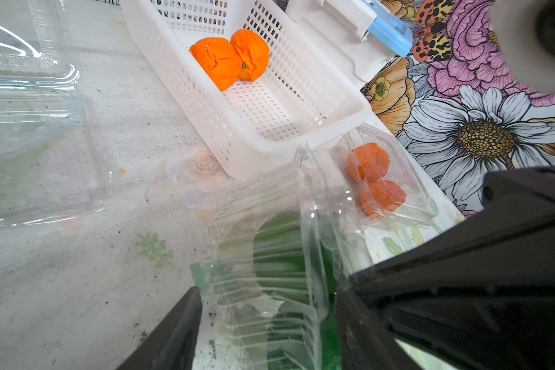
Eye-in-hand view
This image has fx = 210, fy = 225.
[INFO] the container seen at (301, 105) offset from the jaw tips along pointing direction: 35cm
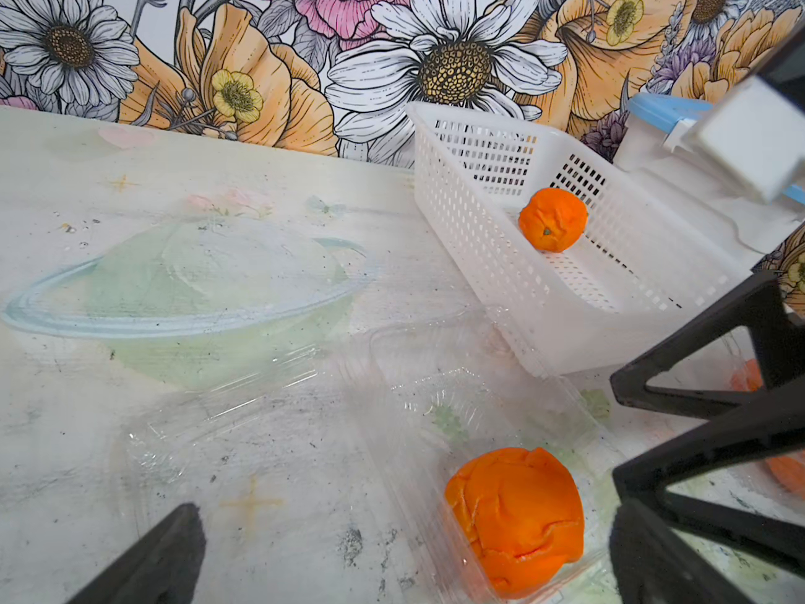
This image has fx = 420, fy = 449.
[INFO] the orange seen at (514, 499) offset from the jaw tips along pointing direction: 8cm
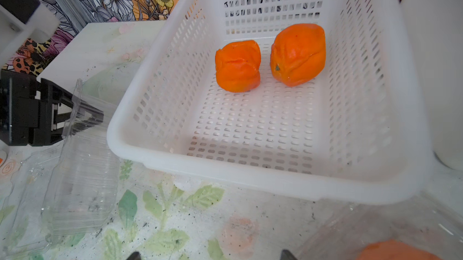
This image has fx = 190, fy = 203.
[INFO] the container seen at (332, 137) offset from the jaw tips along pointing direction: 16cm
